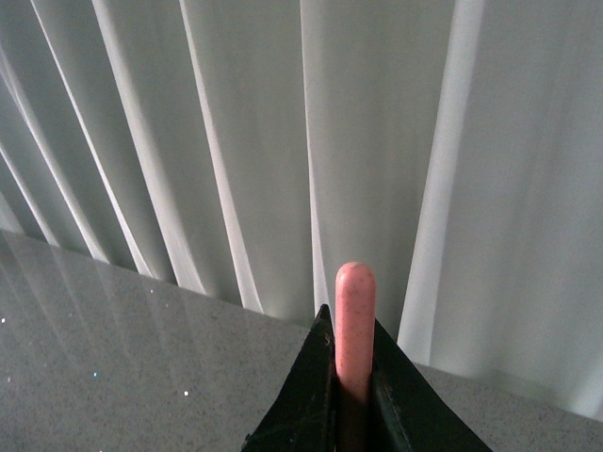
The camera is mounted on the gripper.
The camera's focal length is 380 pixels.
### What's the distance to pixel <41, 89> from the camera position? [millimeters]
Roughly 607 millimeters.

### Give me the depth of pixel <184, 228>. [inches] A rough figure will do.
Roughly 23 inches.

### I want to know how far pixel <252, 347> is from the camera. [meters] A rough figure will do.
Roughly 0.53 meters.

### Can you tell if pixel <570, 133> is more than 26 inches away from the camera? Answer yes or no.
No.

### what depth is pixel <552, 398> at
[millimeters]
Roughly 442 millimeters.

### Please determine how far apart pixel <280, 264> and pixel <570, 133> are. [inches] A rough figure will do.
Roughly 15 inches.

